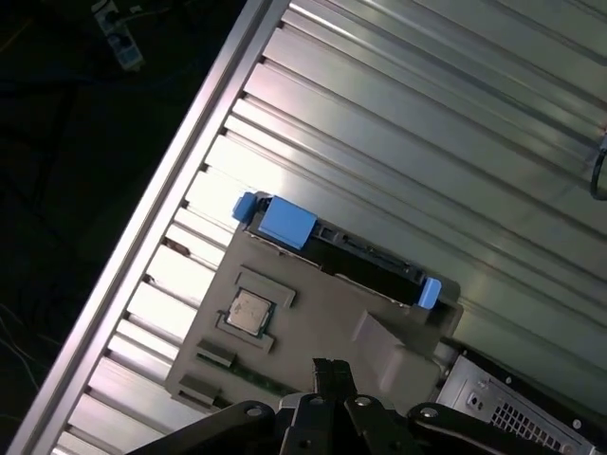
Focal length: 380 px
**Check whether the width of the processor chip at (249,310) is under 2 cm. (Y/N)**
N.

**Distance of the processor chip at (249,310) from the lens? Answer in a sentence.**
In this image, the depth of the processor chip at (249,310) is roughly 341 mm.

